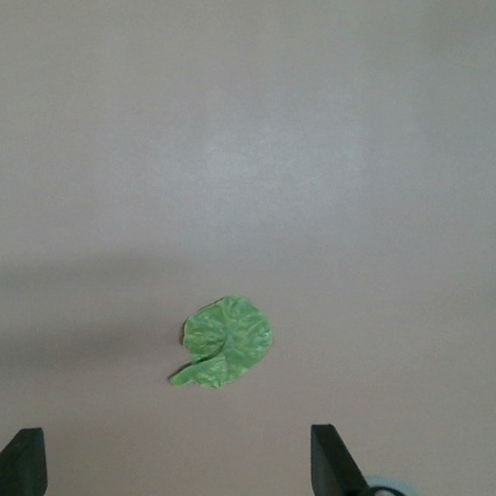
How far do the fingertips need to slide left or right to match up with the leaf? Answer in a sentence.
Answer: The horizontal offset in the image from the tool tip to the leaf is 0.039 m right.
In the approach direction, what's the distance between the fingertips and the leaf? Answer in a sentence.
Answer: In the pointing direction, the distance still to close between the jaws and the leaf is 0.418 m.
